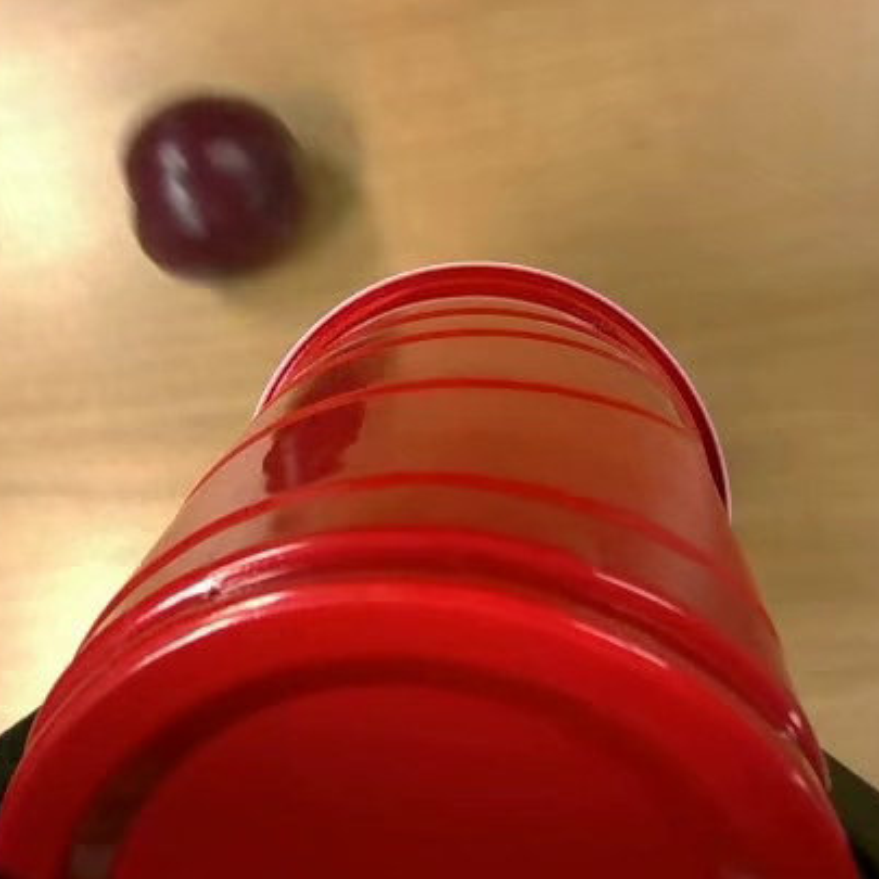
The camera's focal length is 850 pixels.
Jaw opening for the dark red ball at x=213, y=166?
[A] 7.0cm [B] 4.6cm
Answer: [B] 4.6cm
How far back from the lens is the dark red ball at x=213, y=166?
[A] 11.8cm [B] 22.1cm
Answer: [B] 22.1cm
